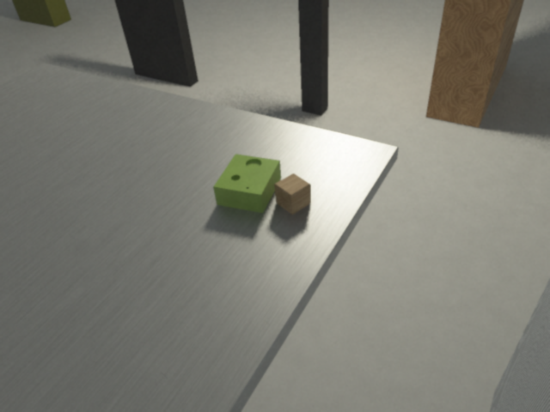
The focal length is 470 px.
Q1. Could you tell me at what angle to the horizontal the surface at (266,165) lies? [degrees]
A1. 1

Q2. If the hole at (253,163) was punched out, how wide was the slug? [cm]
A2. 3

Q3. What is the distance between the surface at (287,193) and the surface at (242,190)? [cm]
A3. 7

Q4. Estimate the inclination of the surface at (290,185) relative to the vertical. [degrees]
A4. 90

